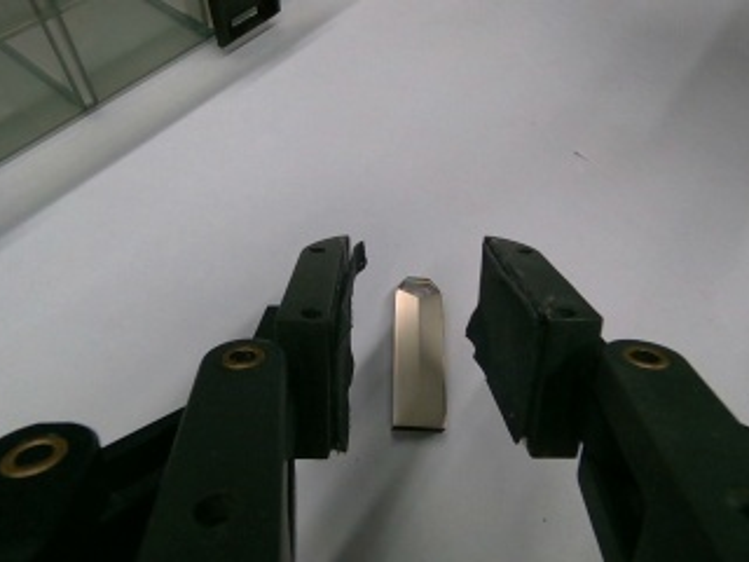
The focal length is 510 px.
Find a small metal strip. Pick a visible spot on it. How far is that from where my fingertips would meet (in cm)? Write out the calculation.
Where the fingertips would meet: pixel (429, 290), depth ≈ 11.2 cm
Small metal strip: pixel (415, 406), depth ≈ 11.6 cm
Ahead = object depth - fingertip depth = 11.6 - 11.2 = 0.4 cm
Right of the fingertips ≈ -0.3 cm
Down from the fingertips ≈ 2.7 cm
Straight-line distance = sqrt(ahead^2 + right^2 + down^2) = sqrt(0.4^2 + (-0.3)^2 + 2.7^2) = 2.7 cm
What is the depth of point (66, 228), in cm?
13.1
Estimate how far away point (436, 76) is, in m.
0.18
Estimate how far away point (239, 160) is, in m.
0.15
